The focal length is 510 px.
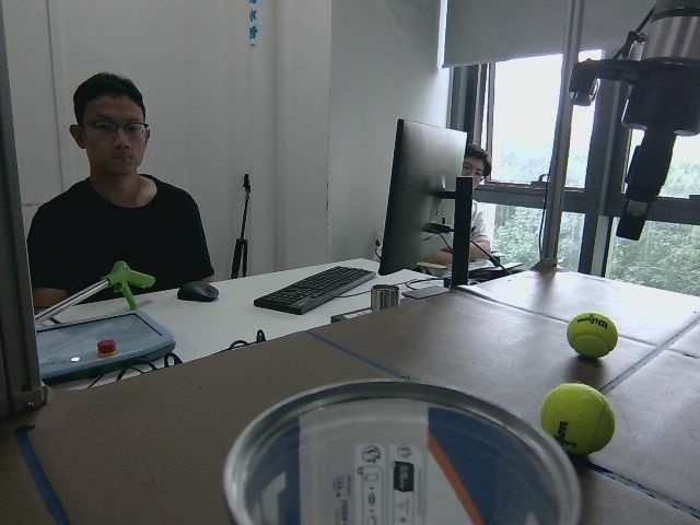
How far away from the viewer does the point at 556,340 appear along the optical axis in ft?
2.675

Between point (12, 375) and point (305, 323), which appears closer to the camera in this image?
point (12, 375)

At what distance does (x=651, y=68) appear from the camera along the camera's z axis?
1.616 feet

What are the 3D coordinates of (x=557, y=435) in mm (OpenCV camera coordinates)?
(200, 165, 491)

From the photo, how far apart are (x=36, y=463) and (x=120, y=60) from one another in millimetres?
2043

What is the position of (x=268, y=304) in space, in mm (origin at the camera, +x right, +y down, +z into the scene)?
(-197, 94, 1223)

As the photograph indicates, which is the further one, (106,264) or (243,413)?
(106,264)

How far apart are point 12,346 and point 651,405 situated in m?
0.715

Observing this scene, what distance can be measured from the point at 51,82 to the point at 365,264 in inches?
55.49

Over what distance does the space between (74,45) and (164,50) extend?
360 mm

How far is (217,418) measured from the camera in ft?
1.797

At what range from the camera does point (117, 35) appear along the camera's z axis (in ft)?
6.791

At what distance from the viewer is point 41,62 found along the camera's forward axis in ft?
6.295

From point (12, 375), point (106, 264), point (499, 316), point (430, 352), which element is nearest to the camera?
point (12, 375)

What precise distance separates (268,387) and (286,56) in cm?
202.4

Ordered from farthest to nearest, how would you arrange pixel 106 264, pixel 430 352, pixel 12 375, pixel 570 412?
pixel 106 264
pixel 430 352
pixel 12 375
pixel 570 412

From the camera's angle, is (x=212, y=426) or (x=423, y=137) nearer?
(x=212, y=426)

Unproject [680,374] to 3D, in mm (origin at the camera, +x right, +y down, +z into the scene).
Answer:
(454, 150, 697)

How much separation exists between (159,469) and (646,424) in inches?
20.09

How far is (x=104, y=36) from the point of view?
6.692 ft

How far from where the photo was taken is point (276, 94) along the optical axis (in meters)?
2.376

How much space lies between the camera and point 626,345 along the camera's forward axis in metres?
0.803

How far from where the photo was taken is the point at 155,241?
4.506 ft
